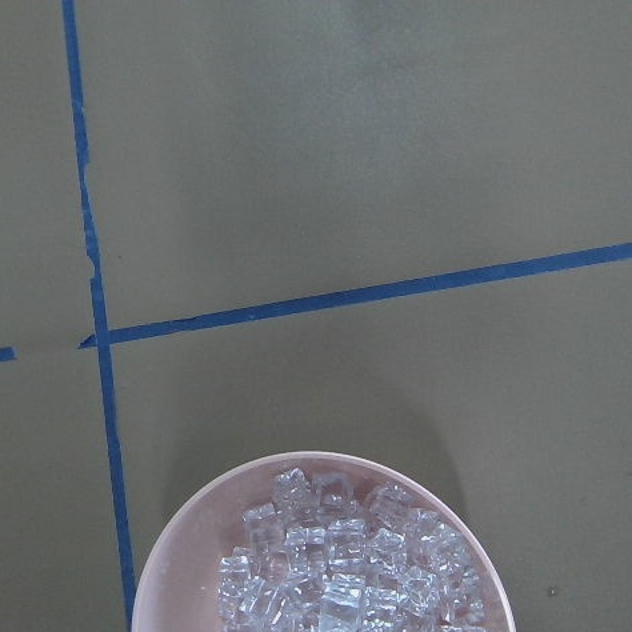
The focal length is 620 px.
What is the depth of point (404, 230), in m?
0.423
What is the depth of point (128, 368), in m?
0.450
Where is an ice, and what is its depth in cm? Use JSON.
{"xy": [346, 534], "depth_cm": 37.8}
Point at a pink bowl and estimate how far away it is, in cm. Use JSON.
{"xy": [176, 592], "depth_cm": 36.4}
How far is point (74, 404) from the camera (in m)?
0.455
